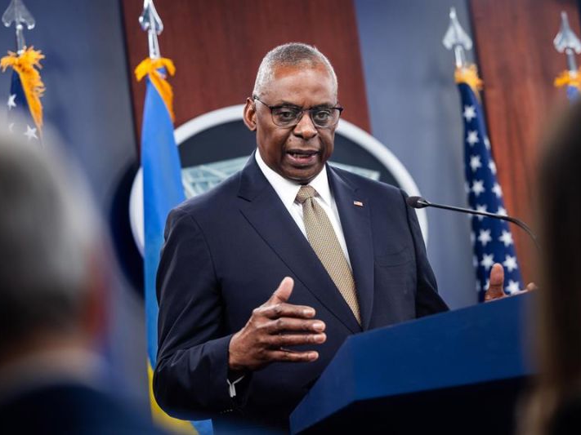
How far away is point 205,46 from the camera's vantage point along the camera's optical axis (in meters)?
11.5

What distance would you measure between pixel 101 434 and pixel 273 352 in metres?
2.70

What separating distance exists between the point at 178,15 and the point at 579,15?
11.2 feet

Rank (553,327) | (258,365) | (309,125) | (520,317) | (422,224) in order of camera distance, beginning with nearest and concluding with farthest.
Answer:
(553,327)
(520,317)
(258,365)
(309,125)
(422,224)

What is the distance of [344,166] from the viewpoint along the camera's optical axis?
1169cm

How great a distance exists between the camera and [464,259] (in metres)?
12.4

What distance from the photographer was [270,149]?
6277 millimetres

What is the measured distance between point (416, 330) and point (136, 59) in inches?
311

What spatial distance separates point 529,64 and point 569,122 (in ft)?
36.5

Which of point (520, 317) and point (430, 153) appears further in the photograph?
point (430, 153)

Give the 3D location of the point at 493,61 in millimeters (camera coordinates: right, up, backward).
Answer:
(1311, 1009, -12872)

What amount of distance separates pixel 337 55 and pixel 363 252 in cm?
644

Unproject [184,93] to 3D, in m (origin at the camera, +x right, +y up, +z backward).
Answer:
(-0.60, 0.71, -11.33)

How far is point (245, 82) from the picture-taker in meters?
11.5

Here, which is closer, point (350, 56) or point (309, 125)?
point (309, 125)

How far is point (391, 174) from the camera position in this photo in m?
11.8

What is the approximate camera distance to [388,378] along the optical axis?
316cm

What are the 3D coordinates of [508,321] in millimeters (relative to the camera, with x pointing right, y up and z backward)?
(341, -162, -3111)

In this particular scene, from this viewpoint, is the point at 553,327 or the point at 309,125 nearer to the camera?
the point at 553,327

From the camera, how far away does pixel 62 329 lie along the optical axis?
1.83m

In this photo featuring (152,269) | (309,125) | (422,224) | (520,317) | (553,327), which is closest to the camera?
(553,327)

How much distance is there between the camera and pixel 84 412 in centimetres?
180

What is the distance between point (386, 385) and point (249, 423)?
2.19 meters
